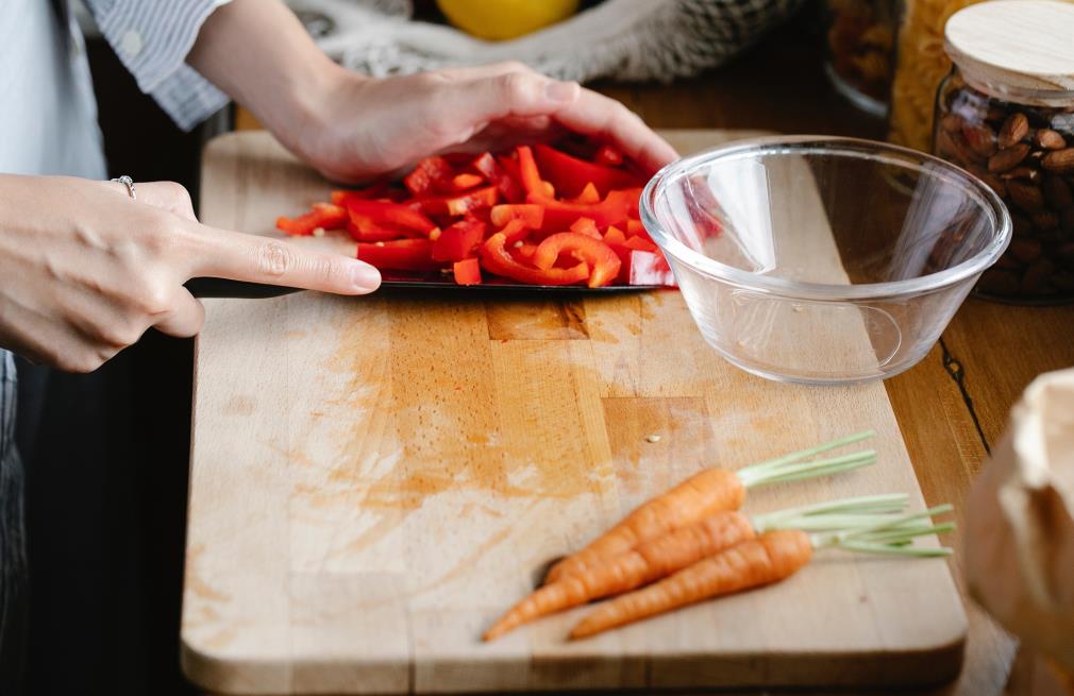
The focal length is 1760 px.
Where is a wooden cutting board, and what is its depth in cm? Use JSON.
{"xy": [499, 485], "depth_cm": 70.2}
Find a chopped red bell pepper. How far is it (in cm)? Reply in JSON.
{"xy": [523, 271], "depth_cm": 80.2}
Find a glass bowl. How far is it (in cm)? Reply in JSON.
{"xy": [822, 252], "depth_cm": 84.4}
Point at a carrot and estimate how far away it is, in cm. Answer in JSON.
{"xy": [683, 555], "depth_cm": 65.8}
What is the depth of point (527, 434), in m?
0.729
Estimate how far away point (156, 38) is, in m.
0.900
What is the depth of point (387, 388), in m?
0.752
